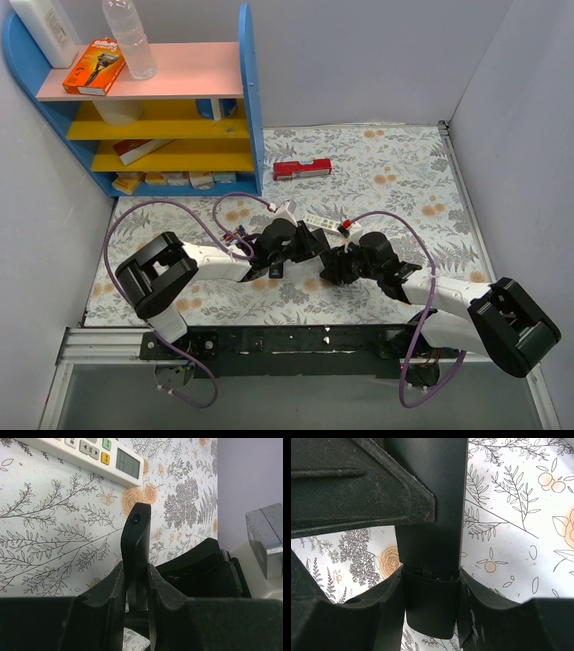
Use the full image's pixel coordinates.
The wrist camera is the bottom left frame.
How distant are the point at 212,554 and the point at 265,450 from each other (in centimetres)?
46.2

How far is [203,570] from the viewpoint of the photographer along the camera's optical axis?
0.181 meters

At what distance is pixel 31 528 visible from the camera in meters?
0.141

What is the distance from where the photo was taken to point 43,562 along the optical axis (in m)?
0.150

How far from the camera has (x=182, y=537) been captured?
0.357m

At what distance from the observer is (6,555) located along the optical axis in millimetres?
129

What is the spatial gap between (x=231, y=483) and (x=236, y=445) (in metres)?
0.100

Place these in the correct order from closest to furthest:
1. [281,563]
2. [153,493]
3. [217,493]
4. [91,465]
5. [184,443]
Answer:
[281,563]
[91,465]
[153,493]
[184,443]
[217,493]

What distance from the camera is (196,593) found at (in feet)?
0.600

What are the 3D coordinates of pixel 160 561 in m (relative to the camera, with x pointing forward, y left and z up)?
(0.299, -0.032, -0.029)

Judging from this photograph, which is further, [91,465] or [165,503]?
[165,503]

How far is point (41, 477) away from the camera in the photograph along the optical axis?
0.143 meters

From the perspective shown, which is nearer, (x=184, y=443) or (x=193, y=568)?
(x=193, y=568)

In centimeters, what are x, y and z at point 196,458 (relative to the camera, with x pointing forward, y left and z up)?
(37.7, -11.8, 18.3)

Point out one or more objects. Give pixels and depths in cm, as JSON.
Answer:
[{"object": "black remote control", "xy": [136, 544], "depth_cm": 10.0}]

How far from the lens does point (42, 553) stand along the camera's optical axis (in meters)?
0.149

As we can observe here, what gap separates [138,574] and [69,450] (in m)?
0.114

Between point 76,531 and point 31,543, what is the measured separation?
0.043 m
